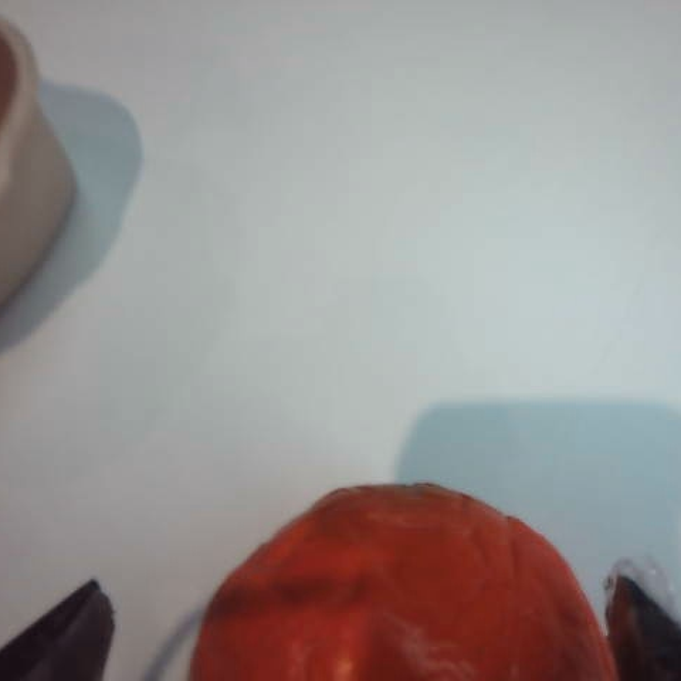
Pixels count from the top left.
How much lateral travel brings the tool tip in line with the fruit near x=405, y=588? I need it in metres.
0.006 right
